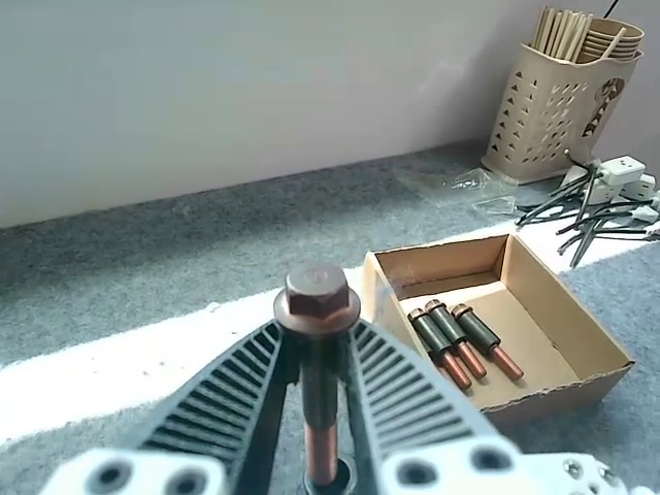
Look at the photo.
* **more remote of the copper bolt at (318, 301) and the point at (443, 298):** the point at (443, 298)
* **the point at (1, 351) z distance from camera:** 34.9 centimeters
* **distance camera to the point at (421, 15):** 51.8 centimeters
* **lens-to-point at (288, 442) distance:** 31.5 centimeters
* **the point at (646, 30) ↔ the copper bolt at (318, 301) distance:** 79.6 centimeters
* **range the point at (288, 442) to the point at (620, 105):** 75.6 centimeters
